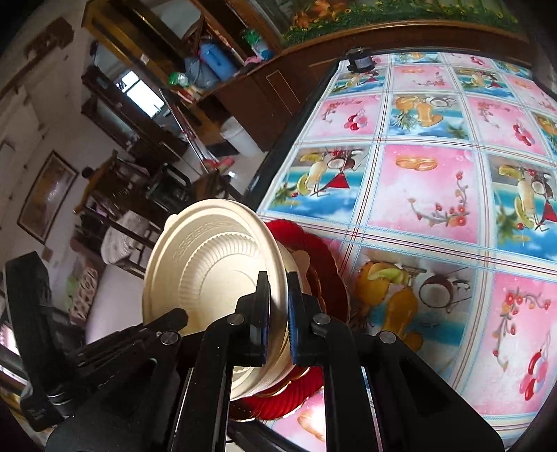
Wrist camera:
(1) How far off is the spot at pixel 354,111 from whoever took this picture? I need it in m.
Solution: 0.312m
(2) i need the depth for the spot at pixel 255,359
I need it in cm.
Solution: 6.8cm
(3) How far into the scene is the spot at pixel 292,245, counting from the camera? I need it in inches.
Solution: 7.6in
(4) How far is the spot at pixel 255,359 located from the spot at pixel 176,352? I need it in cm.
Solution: 2.9cm
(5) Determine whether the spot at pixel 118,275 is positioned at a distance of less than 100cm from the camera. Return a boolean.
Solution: false
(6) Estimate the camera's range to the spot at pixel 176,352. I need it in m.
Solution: 0.061m
